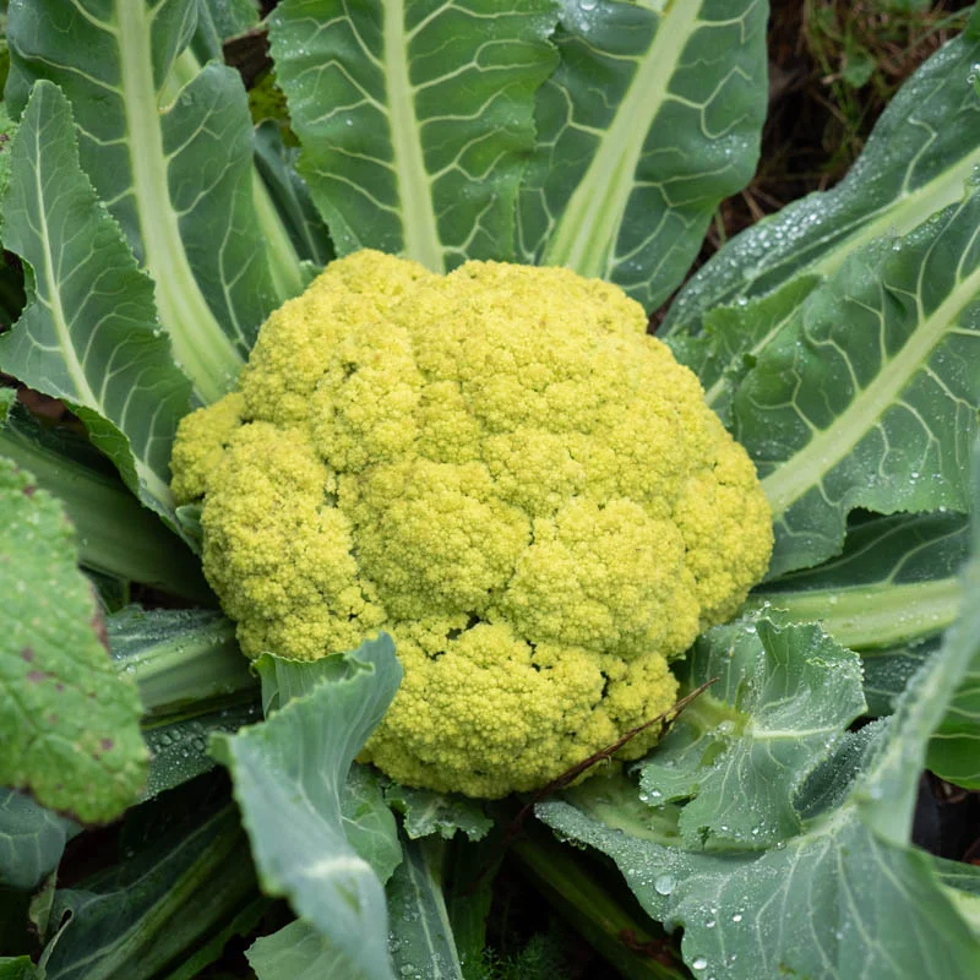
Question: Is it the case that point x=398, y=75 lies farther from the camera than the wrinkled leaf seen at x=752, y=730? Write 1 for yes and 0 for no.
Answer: 1

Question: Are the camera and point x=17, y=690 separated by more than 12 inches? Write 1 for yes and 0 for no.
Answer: 1

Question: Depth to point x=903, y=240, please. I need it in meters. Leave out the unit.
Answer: 0.561

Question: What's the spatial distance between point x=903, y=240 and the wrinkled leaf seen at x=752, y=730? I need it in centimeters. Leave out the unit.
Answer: 17.7

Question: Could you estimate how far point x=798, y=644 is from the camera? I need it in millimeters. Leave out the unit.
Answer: 496

